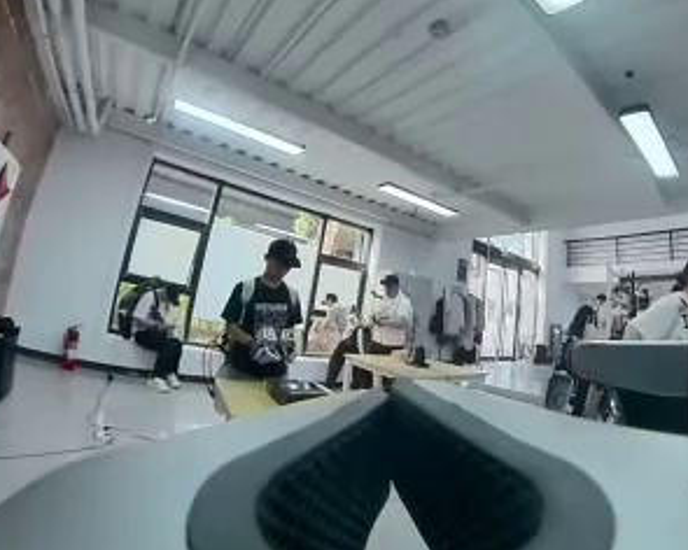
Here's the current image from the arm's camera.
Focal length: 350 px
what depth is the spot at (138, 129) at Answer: That's 11.7 ft.
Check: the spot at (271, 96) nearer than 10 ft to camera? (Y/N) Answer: Y
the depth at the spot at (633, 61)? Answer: Roughly 4.9 ft.
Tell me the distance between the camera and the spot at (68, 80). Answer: Maybe 7.3 ft.
